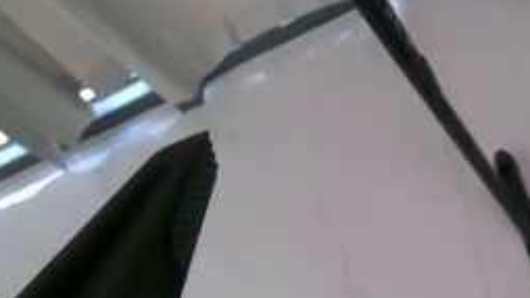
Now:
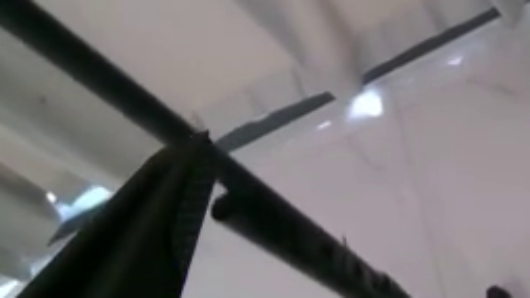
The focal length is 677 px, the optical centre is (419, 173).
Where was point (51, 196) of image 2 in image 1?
[87, 93]
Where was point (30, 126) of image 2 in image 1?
[80, 4]
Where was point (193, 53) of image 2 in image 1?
out of view
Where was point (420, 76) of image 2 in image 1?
out of view
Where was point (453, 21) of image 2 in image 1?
out of view
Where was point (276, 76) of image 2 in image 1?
out of view
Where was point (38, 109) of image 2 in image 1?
out of view
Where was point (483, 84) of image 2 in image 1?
out of view
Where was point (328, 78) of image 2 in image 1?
out of view
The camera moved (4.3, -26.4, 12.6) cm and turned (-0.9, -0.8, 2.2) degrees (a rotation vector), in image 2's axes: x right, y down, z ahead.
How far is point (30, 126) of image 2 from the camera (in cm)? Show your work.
In image 1: (80, 4)
Lens distortion: too large to triangulate
Depth by eye ≈ 131.7 cm
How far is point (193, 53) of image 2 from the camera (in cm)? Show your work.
In image 1: out of view, so can't triangulate
Depth by eye ≈ 140.0 cm
